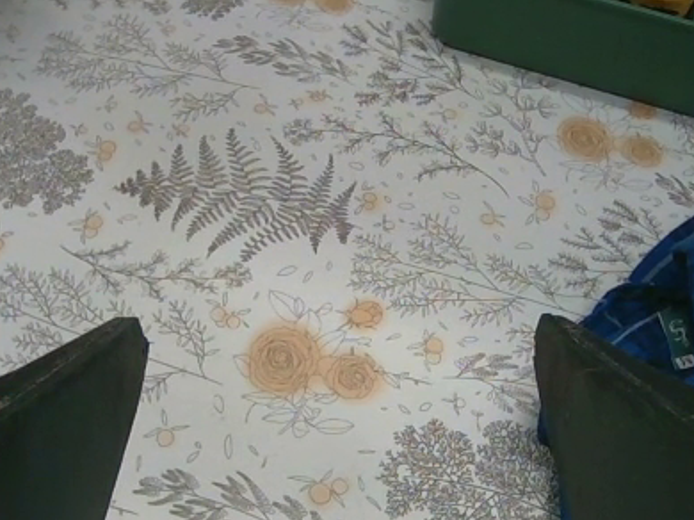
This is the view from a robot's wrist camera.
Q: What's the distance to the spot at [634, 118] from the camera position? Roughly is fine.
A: 20 inches from the camera.
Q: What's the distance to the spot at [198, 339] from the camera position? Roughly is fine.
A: 16 inches from the camera.
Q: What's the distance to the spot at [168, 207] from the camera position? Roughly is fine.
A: 18 inches from the camera.
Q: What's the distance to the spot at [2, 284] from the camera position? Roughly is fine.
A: 17 inches from the camera.
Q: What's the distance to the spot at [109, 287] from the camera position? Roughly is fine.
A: 17 inches from the camera.
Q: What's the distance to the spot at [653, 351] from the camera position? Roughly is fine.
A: 15 inches from the camera.
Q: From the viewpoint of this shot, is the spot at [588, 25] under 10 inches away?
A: no
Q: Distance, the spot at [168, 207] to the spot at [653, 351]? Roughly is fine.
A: About 12 inches apart.
